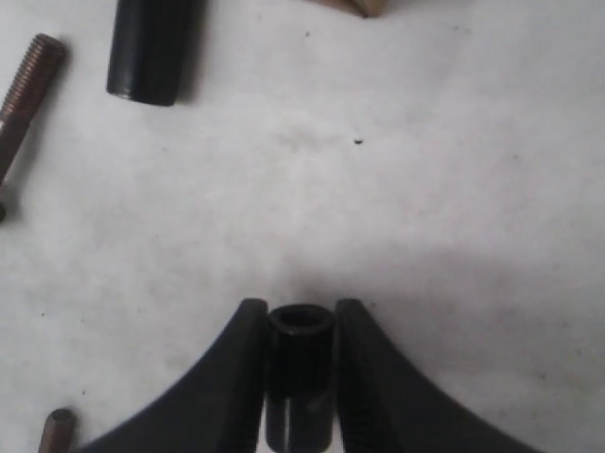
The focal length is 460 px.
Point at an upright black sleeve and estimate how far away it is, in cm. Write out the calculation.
Location: (301, 377)
Opposite edges: (267, 378), (334, 378)
Apparent span = 334 − 267 = 67 px
True span ≈ 1.6 cm
Distance from the camera = focal length × true span ÷ apparent span = 460 × 1.6 ÷ 67 = 11.0 cm
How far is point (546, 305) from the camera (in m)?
0.105
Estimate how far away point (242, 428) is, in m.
0.076
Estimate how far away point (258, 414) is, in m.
0.101
